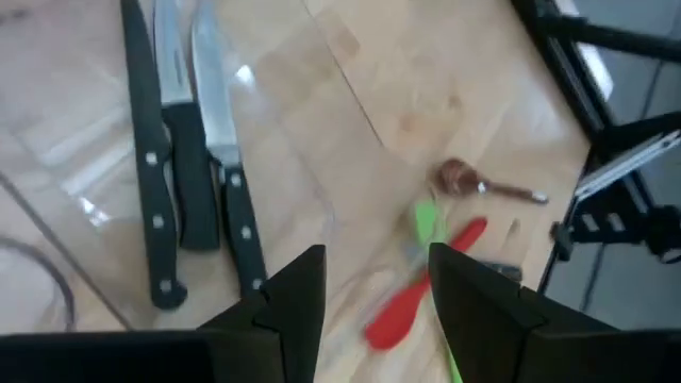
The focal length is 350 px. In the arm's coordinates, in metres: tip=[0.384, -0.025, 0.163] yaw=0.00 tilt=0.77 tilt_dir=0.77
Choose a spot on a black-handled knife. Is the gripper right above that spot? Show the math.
Black-handled knife: at (152, 145)
Going straight down, the gripper lands at: (235, 252)
Gap right in the image ≈ -0.052 m
Gap up in the image ≈ 0.065 m
Image right, in the arm's axes = (cos(yaw), sin(yaw)) = (cos(0.00), sin(0.00)) = (1.000, 0.000)
Image up, in the arm's axes = (-sin(yaw), cos(yaw)) = (0.000, 1.000)
Move = gap right * image right + gap up * image up = -0.052 * (1.000, 0.000) + 0.065 * (0.000, 1.000) = (-0.052, 0.065) m
Target = tip + move = (0.384, -0.025) + (-0.052, 0.065) = (0.332, 0.040) m
Distance to move = sqrt((-0.052)^2 + 0.065^2) = 0.083 m
Lined up (within 0.02 m)? 0.083 >= 0.02, so no
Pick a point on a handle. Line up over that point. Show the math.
Handle: at (199, 233)
Going straight down, the gripper lands at: (235, 252)
Gap right in the image ≈ -0.022 m
Gap up in the image ≈ 0.012 m
Image right, in the arm's axes = (cos(yaw), sin(yaw)) = (cos(0.00), sin(0.00)) = (1.000, 0.000)
Image up, in the arm's axes = (-sin(yaw), cos(yaw)) = (0.000, 1.000)
Move = gap right * image right + gap up * image up = -0.022 * (1.000, 0.000) + 0.012 * (0.000, 1.000) = (-0.022, 0.012) m
Target = tip + move = (0.384, -0.025) + (-0.022, 0.012) = (0.362, -0.013) m
Distance to move = sqrt((-0.022)^2 + 0.012^2) = 0.025 m
Lined up before the move (within 0.02 m)? 0.025 >= 0.02, so no
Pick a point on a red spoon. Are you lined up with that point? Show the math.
Red spoon: at (386, 330)
Going straight down, the gripper lands at: (235, 252)
Gap right in the image ≈ 0.128 m
Gap up in the image ≈ -0.064 m
Image right, in the arm's axes = (cos(yaw), sin(yaw)) = (cos(0.00), sin(0.00)) = (1.000, 0.000)
Image up, in the arm's axes = (-sin(yaw), cos(yaw)) = (0.000, 1.000)
Move = gap right * image right + gap up * image up = 0.128 * (1.000, 0.000) + (-0.064) * (0.000, 1.000) = (0.128, -0.064) m
Target = tip + move = (0.384, -0.025) + (0.128, -0.064) = (0.512, -0.089) m
Distance to move = sqrt(0.128^2 + (-0.064)^2) = 0.143 m
Lined up (within 0.02 m)? 0.143 >= 0.02, so no
